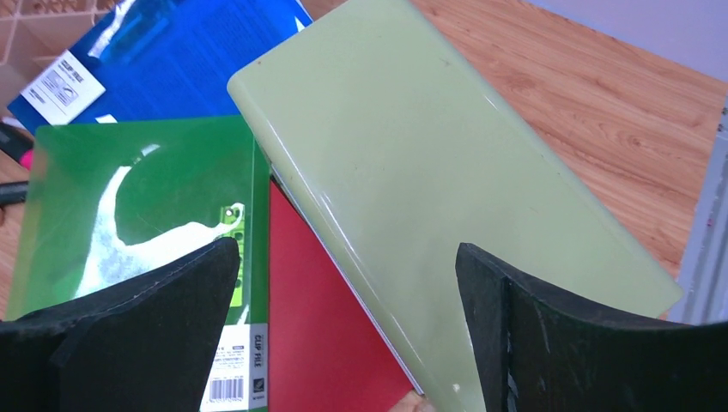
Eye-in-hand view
Question: Towing the red folder at (335,372) and the green folder at (415,167) away from the lens together, is the green folder at (415,167) the trailing one?
A. yes
B. no
Answer: A

Question: Of the red folder at (335,372) and the green folder at (415,167), is the green folder at (415,167) the one that isn't nearer the camera?
A. yes
B. no
Answer: B

